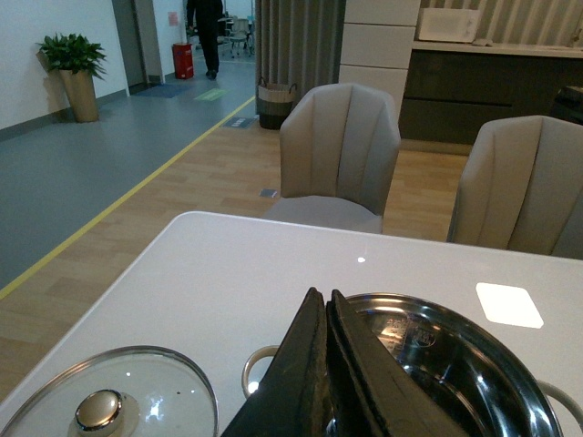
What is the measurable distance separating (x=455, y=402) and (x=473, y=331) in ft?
0.252

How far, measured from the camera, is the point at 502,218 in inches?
44.90

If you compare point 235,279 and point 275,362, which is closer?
point 275,362

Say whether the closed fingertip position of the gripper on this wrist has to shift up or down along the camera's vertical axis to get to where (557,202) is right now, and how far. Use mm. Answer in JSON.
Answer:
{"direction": "up", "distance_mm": 86}

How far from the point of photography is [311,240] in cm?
77.4

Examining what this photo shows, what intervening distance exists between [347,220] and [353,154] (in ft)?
0.901

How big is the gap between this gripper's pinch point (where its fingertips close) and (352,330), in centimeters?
2.1

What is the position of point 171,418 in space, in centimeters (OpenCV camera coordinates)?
(-13.9, 22.7, 42.2)

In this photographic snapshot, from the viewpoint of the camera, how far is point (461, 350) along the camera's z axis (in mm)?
381

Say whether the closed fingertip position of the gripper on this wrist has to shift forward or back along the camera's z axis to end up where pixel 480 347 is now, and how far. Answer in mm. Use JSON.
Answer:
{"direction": "forward", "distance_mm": 268}

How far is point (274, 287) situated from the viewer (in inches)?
25.36

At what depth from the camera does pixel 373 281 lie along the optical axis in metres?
0.666

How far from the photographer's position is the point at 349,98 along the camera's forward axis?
140.7 centimetres

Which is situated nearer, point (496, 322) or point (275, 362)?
point (275, 362)

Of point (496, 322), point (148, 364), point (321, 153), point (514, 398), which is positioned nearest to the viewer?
point (514, 398)

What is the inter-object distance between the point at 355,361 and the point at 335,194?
1555mm

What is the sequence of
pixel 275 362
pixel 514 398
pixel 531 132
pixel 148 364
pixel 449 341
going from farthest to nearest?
pixel 531 132 > pixel 148 364 > pixel 449 341 > pixel 514 398 > pixel 275 362

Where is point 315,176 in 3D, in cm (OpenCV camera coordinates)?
(10.7, -20.6, 157.4)

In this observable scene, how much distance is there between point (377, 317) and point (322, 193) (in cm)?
123.9

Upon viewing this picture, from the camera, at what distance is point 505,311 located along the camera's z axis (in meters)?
0.610

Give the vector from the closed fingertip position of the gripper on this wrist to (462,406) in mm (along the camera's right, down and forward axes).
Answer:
(168, 167, 270)

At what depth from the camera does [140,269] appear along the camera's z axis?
0.676 m

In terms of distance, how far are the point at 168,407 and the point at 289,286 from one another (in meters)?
0.280

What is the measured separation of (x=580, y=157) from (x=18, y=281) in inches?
90.74

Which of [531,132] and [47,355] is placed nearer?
[47,355]

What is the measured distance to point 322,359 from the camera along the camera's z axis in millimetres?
74

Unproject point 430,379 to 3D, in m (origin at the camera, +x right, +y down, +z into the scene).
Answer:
(0.154, 0.171, 0.398)
